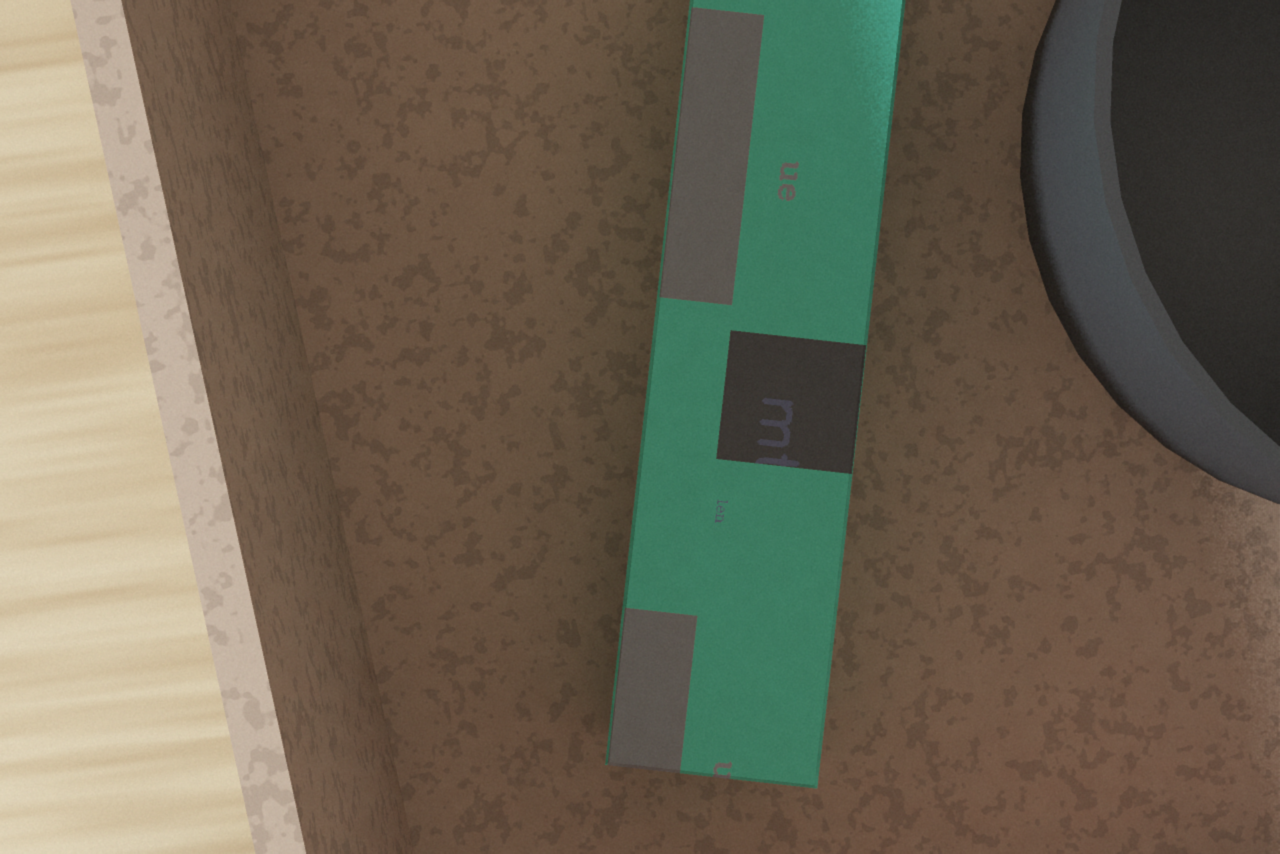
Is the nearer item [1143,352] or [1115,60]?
[1143,352]

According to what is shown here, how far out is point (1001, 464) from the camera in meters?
0.485

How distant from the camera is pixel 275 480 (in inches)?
16.36

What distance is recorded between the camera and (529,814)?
487mm

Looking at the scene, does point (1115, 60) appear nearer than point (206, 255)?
No

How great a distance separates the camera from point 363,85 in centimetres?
48.5

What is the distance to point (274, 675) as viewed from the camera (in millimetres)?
375

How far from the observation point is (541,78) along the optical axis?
48.5 centimetres

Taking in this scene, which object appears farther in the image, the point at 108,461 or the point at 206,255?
the point at 108,461

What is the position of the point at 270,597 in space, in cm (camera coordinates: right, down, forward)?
(-6.7, 3.1, 38.6)

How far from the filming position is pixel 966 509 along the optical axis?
48.5 cm

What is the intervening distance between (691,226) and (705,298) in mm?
15

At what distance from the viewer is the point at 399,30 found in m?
0.485

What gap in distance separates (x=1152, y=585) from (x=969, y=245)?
0.288 feet

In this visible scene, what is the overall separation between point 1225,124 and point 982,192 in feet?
0.184

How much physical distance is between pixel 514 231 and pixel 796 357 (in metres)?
0.078

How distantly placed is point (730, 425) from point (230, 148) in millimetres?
120

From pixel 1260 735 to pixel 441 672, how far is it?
187mm

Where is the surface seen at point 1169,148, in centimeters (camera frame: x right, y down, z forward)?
(11.9, -6.3, 48.0)

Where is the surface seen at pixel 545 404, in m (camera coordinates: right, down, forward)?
(-0.022, -0.005, 0.486)

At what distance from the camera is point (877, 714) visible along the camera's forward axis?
48.6cm
